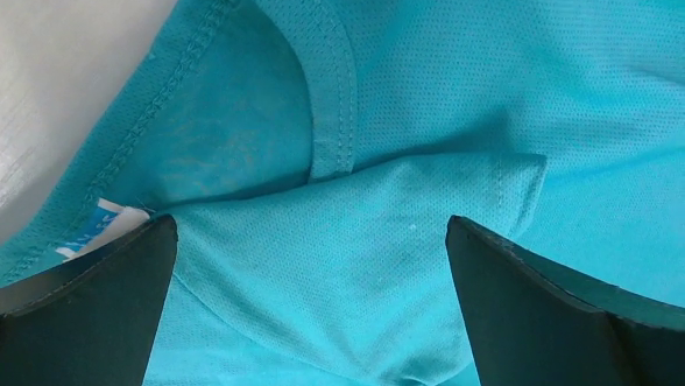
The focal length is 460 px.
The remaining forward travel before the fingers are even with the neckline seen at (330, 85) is 1 inch.
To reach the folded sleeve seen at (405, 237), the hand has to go right.
